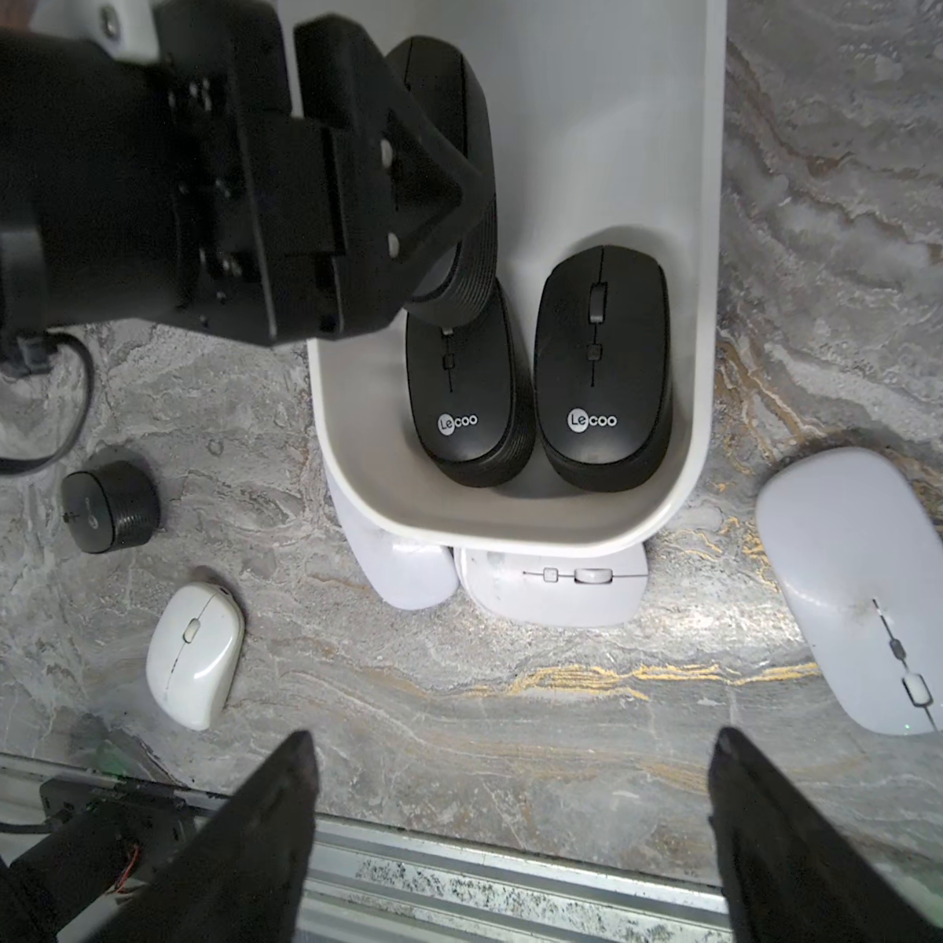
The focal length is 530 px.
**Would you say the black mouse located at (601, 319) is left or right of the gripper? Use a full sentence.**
In the photo, the black mouse located at (601, 319) is found to the right of the gripper.

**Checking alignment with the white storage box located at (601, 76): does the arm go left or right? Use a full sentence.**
To center on the white storage box, the arm must translate right.

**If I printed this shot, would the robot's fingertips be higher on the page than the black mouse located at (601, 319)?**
No.

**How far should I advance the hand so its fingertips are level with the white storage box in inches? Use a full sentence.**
To be level with the white storage box, the gripper must still advance 8.3 inches.

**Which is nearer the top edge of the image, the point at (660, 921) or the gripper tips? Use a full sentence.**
The gripper tips are closer to the top edge than the point at (660, 921).

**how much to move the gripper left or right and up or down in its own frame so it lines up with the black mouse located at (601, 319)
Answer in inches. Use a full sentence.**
To line the gripper up with the black mouse located at (601, 319) in its own frame, it should move 1.2 inches to the right and 1.6 inches up.

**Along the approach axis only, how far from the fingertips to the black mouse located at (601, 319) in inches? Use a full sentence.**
Projected onto the approach axis, the distance from the fingertips to the black mouse located at (601, 319) comes to 6.0 inches.

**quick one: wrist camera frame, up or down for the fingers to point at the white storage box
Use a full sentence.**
From the wrist cam's viewpoint, getting the tool on the white storage box means going up.

